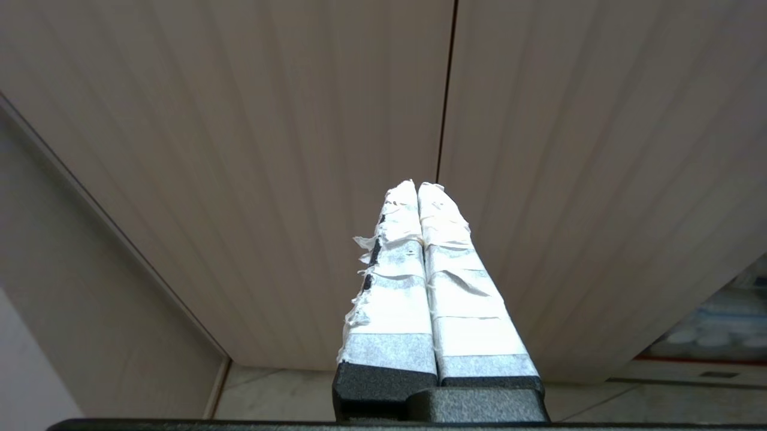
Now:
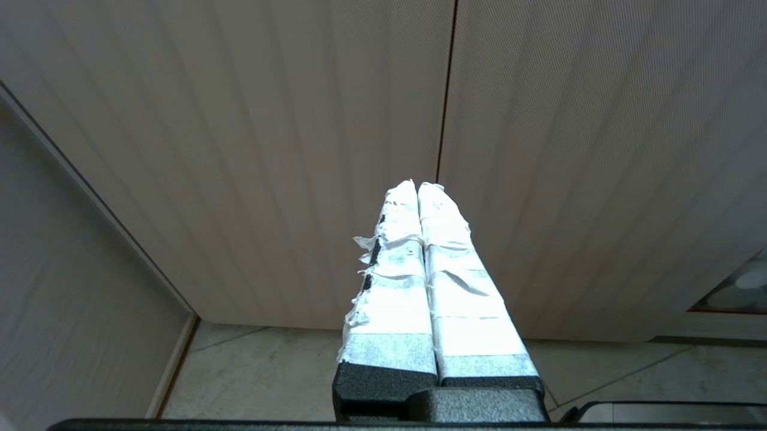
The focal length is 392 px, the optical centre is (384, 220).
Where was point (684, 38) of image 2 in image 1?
[588, 224]
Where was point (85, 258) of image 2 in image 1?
[157, 330]
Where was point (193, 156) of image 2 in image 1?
[249, 269]
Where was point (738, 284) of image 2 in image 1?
[671, 340]
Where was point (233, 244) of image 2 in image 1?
[271, 317]
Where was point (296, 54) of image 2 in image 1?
[331, 224]
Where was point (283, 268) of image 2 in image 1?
[307, 332]
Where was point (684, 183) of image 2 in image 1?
[606, 292]
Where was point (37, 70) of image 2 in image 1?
[150, 225]
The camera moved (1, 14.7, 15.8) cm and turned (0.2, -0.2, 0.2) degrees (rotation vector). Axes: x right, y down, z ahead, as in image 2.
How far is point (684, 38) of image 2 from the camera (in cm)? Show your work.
In image 1: (588, 224)
Lens distortion: small
Corrected for the turn = (588, 224) rotated by (-0.2, 0.2, -0.2) degrees = (590, 225)
Parallax in y = 225 - 38 = 187 px
Pixels from centre = 225 - 220 = 5 px
Depth = (focal length * move down - pixels from centre * move ahead) / parallax = (392 * 14.7 - 5 * 15.8) / 187 = (5762.4 - 79) / 187 = 5683.4 / 187 = 30.4 cm
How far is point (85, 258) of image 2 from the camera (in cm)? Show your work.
In image 1: (157, 330)
Lens distortion: small
Corrected for the turn = (157, 330) rotated by (-0.2, 0.2, -0.2) degrees = (159, 332)
Parallax in x = 159 - 85 = 74 px
Pixels from centre = 159 - 384 = -225 px
Depth = (focal length * move right - pixels from centre * move ahead) / parallax = (392 * 1 - (-225) * 15.8) / 74 = (392 - (-3555)) / 74 = 3947 / 74 = 53.3 cm
